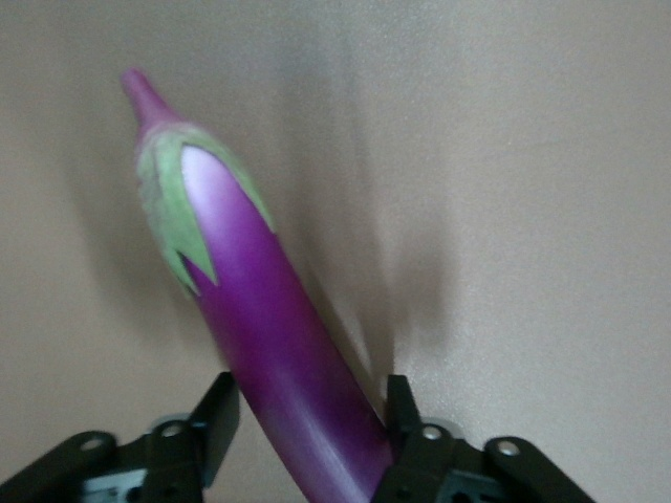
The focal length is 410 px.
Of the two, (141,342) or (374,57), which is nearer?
(374,57)

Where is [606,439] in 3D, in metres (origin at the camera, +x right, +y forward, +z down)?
(0.108, 0.162, 0.074)

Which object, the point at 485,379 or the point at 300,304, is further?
the point at 485,379

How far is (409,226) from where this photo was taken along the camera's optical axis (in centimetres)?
15.1

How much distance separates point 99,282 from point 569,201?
18.4cm

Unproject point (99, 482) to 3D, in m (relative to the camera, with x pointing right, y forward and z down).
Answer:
(-0.060, 0.100, 0.057)

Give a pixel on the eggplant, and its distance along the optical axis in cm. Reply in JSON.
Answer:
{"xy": [262, 326], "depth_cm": 12.2}

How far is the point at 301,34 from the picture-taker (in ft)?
0.464

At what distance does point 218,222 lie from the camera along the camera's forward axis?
0.379 feet

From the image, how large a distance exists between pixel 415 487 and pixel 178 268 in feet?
0.284

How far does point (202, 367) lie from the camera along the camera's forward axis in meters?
0.167

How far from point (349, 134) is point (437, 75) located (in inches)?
1.44

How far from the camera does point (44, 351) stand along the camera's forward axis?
0.171 meters

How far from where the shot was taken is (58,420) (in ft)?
0.579

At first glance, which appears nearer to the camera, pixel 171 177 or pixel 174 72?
pixel 171 177

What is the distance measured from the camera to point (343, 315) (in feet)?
0.523

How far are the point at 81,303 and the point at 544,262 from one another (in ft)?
0.603

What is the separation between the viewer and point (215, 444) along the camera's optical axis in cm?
12.9
